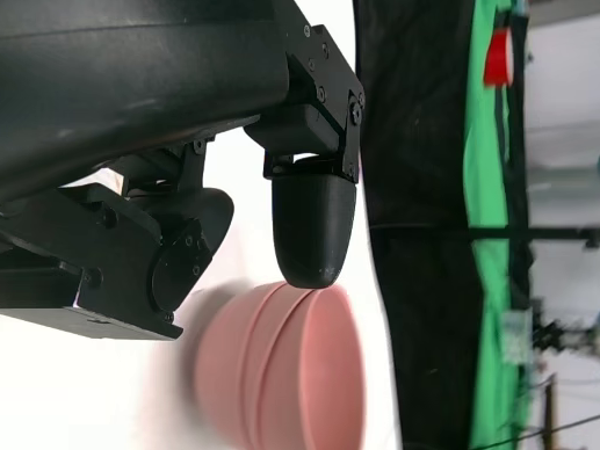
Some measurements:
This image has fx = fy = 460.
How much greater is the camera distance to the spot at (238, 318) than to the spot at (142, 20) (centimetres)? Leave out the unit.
20.5
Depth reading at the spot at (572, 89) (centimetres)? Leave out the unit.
204.8
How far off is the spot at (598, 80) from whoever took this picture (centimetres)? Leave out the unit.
200.5
